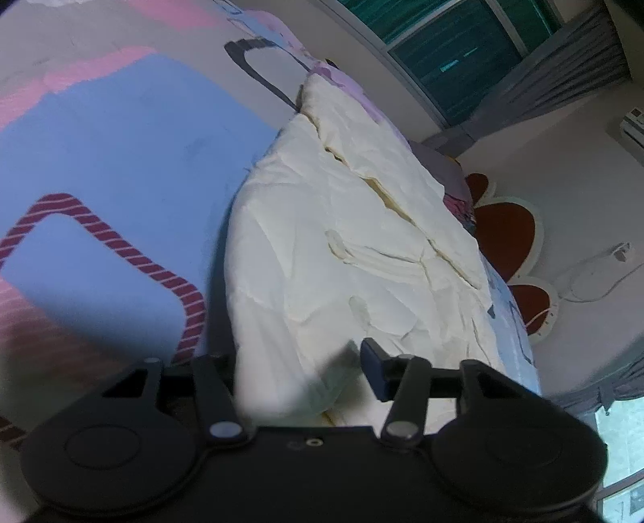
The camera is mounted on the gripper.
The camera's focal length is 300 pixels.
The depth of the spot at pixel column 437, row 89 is 163 cm.
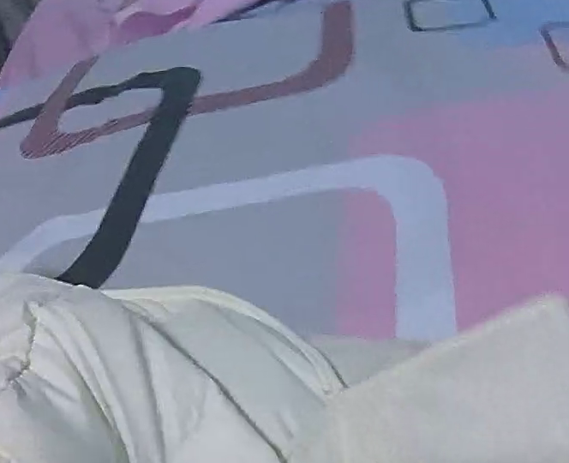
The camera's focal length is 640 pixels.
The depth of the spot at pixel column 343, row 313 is 22 cm.
